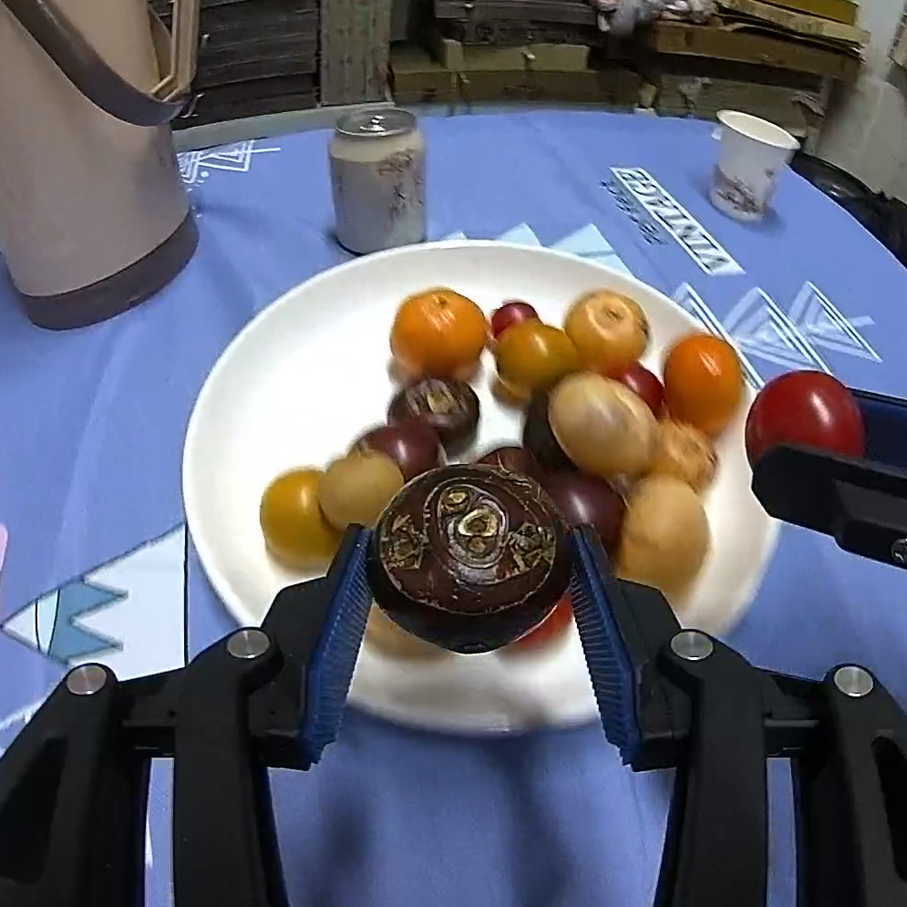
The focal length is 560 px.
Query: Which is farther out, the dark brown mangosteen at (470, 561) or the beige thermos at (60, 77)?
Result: The beige thermos
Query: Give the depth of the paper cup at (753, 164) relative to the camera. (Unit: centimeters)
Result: 40.0 cm
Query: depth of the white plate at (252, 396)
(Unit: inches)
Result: 9.8 in
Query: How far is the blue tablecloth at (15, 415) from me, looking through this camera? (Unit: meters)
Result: 0.259 m
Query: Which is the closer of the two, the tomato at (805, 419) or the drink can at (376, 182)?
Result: The tomato
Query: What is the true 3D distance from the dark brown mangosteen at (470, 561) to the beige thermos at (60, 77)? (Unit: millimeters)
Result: 326 mm
